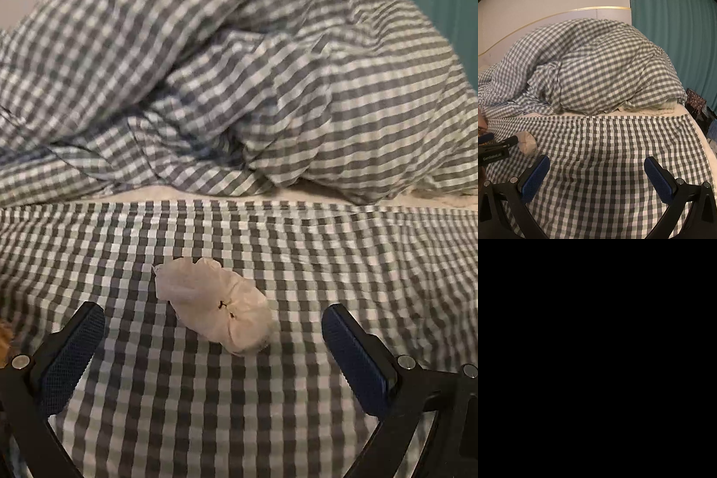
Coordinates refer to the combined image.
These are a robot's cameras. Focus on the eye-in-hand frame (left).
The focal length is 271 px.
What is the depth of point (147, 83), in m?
0.24
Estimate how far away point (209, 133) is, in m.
0.27
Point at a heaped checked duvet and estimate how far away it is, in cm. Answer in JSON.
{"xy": [223, 82], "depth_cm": 22.4}
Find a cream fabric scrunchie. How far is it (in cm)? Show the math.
Position in the image: (217, 308)
Edge pixels: (153, 268), (272, 334)
Size in the image = sqrt((272 - 153)^2 + (334 - 268)^2) = 136 px
Real size ≈ 10.6 cm
Depth = focal length * real size / size in the image = 271 * 10.6 / 136 = 21.1 cm
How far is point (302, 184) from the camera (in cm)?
31.8
